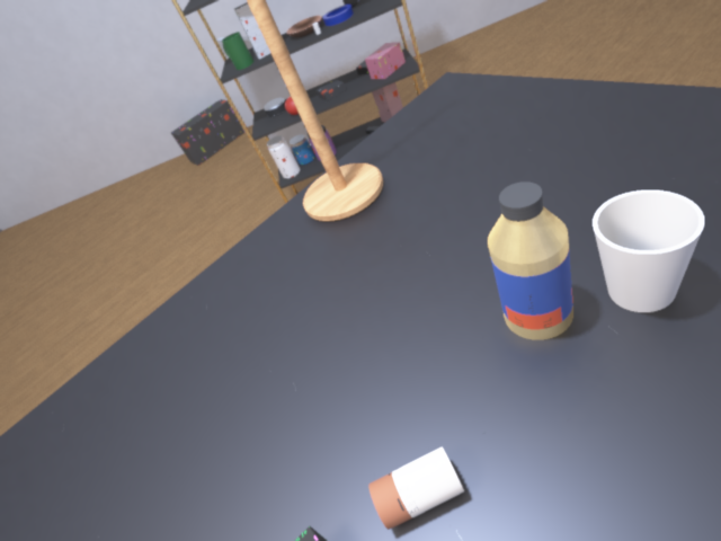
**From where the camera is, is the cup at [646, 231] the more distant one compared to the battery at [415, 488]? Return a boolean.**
True

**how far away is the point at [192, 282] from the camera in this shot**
Approx. 26.2 inches.

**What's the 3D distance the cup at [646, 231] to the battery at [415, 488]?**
Approx. 11.2 inches.

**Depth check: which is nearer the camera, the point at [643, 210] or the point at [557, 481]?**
The point at [557, 481].

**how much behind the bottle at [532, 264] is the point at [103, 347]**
Approx. 60.9 inches.

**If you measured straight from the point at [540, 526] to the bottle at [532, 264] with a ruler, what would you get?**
Approx. 7.1 inches.

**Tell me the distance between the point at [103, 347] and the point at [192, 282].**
Approx. 58.9 inches.

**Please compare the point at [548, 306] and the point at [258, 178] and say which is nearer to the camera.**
The point at [548, 306].

